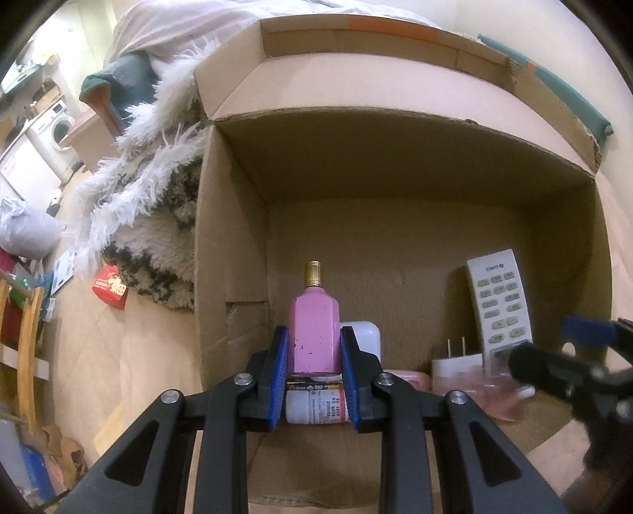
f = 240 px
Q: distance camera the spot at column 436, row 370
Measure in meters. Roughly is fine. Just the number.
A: 0.15
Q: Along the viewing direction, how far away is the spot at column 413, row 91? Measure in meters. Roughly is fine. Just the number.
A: 0.10
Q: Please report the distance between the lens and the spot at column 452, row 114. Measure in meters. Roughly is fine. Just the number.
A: 0.09
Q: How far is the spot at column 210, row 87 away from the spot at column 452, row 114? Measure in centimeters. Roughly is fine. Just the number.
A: 12
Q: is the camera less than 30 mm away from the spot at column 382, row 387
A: No
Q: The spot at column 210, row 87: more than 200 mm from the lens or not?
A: No
